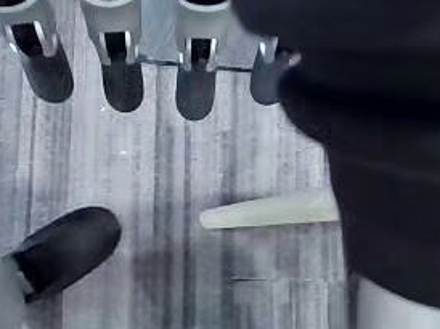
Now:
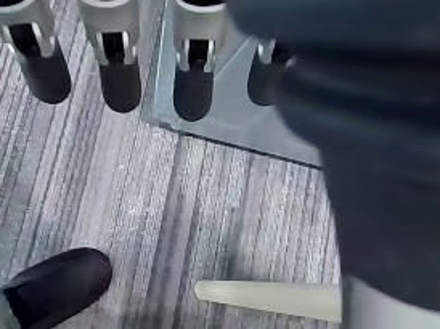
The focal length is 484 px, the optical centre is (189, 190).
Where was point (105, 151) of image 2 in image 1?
[84, 95]
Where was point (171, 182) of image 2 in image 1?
[157, 116]
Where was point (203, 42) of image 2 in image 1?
on the gripper
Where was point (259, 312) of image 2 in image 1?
[267, 230]
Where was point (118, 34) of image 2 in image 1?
on the gripper
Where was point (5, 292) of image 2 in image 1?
[14, 257]
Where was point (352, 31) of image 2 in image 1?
on the gripper
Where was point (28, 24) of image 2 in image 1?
on the gripper
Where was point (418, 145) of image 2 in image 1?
on the gripper
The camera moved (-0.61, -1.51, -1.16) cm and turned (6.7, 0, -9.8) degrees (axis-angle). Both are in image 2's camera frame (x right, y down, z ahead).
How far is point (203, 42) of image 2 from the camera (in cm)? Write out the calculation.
Same point in image 1: it moves with the camera, so can't triangulate
Depth: about 17.9 cm
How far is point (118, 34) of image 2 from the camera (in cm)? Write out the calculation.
Same point in image 1: it moves with the camera, so can't triangulate
Depth: about 18.8 cm
